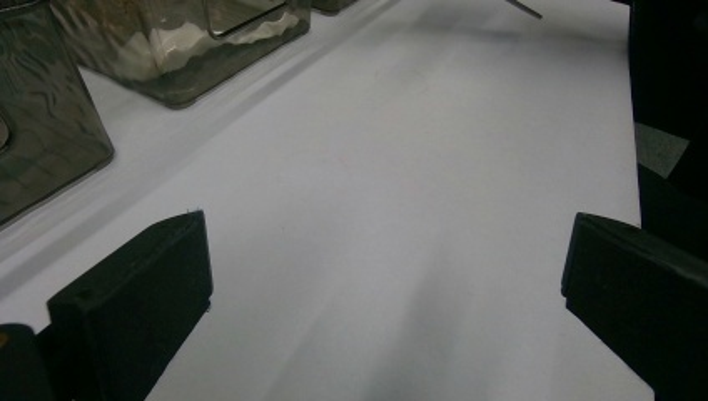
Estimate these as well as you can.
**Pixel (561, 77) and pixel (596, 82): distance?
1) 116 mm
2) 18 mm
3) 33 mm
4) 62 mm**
3

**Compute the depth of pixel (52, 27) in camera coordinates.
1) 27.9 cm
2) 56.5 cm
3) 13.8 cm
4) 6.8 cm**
3

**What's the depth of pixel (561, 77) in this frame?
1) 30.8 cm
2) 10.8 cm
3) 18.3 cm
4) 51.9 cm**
1

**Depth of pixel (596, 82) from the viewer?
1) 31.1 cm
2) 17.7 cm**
1

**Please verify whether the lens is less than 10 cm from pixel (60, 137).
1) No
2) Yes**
1

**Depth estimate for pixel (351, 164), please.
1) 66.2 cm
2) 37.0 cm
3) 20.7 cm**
3

